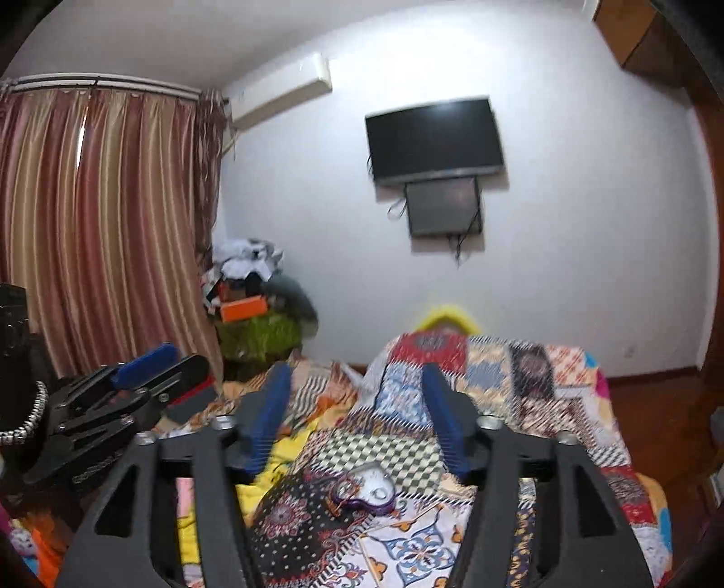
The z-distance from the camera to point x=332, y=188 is 165 cm.
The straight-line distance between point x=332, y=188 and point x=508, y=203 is 104 cm.
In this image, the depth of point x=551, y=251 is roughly 120 cm.
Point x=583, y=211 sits 105 cm from the camera.
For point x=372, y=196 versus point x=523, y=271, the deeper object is point x=372, y=196.
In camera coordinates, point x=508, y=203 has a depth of 124 cm.
